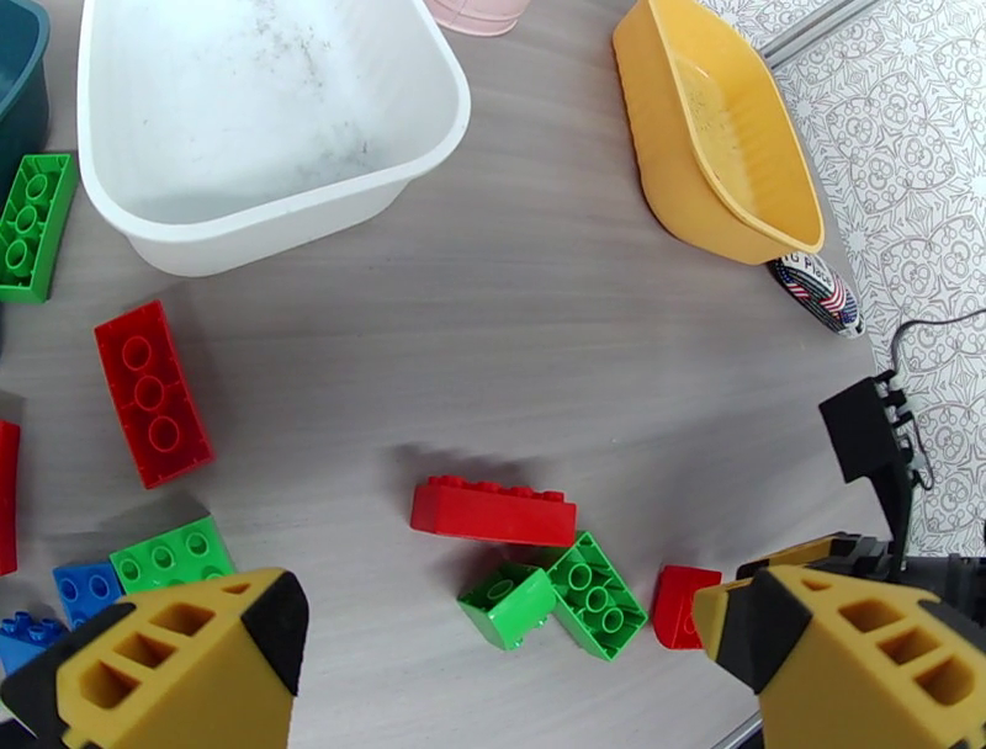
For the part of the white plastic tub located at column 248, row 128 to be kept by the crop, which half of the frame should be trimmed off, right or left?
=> right
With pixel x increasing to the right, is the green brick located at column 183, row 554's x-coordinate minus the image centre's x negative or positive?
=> negative
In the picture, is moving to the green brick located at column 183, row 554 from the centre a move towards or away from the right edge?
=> away from
